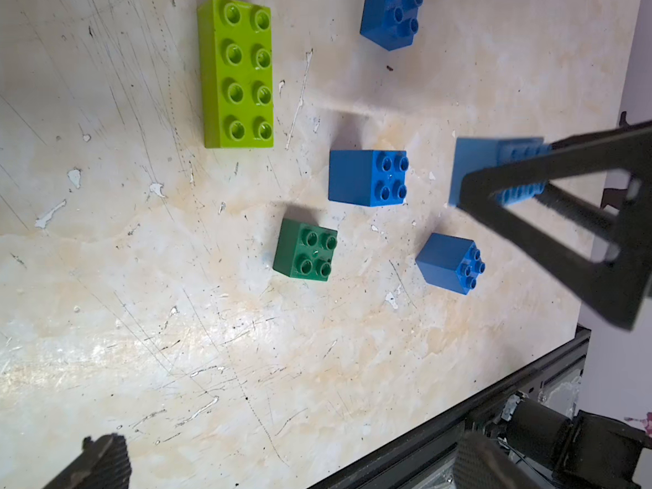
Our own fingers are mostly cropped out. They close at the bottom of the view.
Question: How far should you strafe to line up with the blue square brick at <450, 261>?
(1) 13cm left
(2) 13cm right
Answer: 2

Question: What planar nudge makes the fingers point straight at the lime brick at <233, 24>?
(1) 2cm right, then 10cm down
(2) 2cm left, then 10cm up
(3) 2cm right, then 10cm up
(4) 2cm left, then 10cm down
Answer: 2

Question: From the fingertips, how far forward (along the gripper axis) is the blue square brick at <450, 261>?
(1) 6cm
(2) 20cm
(3) 11cm
(4) 3cm
Answer: 2

